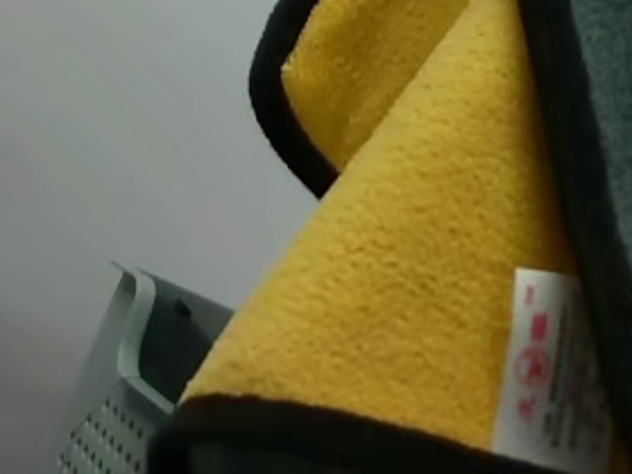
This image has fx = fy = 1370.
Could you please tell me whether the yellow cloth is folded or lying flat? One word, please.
Folded

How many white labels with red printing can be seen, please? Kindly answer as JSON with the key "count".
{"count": 1}

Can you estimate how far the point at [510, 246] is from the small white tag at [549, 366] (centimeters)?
1.8 cm.

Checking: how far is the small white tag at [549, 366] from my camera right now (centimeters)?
19.9 cm.

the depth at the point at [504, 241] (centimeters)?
20.3 cm.

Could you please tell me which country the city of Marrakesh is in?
Marrakesh is in Morocco.

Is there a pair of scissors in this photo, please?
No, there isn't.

